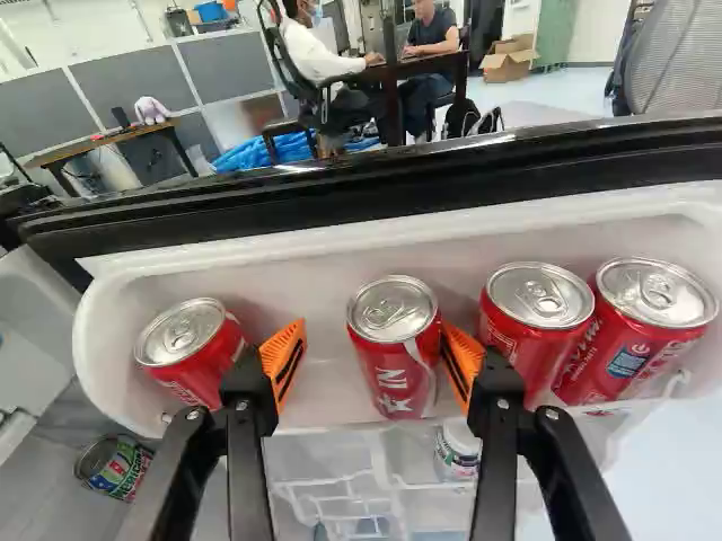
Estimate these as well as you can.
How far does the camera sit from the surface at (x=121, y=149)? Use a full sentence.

In camera coordinates, the surface at (x=121, y=149) has a depth of 237.8 centimetres.

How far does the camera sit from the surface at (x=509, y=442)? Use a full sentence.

In camera coordinates, the surface at (x=509, y=442) has a depth of 10.2 centimetres.

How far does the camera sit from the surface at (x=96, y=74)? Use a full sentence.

In camera coordinates, the surface at (x=96, y=74) has a depth of 216.2 centimetres.

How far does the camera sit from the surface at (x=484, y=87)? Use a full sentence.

In camera coordinates, the surface at (x=484, y=87) has a depth of 496.4 centimetres.

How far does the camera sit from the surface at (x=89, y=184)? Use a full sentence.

In camera coordinates, the surface at (x=89, y=184) has a depth of 236.5 centimetres.

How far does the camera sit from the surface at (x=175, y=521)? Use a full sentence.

In camera coordinates, the surface at (x=175, y=521) has a depth of 8.6 centimetres.

